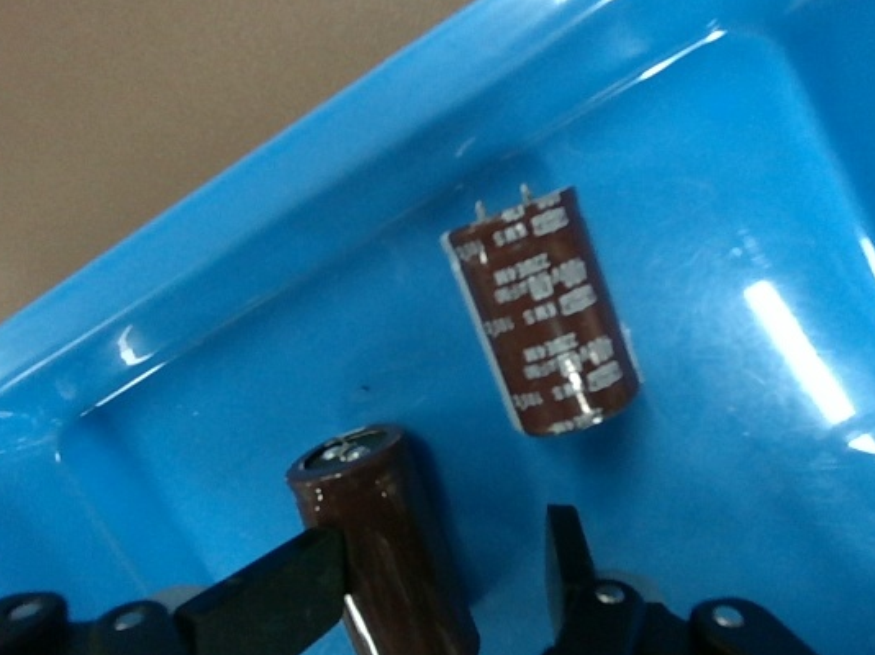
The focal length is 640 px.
1. If paint floods the photo upward from the bottom, does the dark brown capacitor at pixel [528, 272] stay clear of it longer than the brown cylindrical capacitor at pixel [356, 485]?
yes
2. If the dark brown capacitor at pixel [528, 272] started tipping sideways toward the brown cylindrical capacitor at pixel [356, 485], which side of the dark brown capacitor at pixel [528, 272], right or left as the camera sees it, would need a brace?
left
3. Would a gripper moving from the brown cylindrical capacitor at pixel [356, 485] to the dark brown capacitor at pixel [528, 272] need to go rightward in the frame?
yes
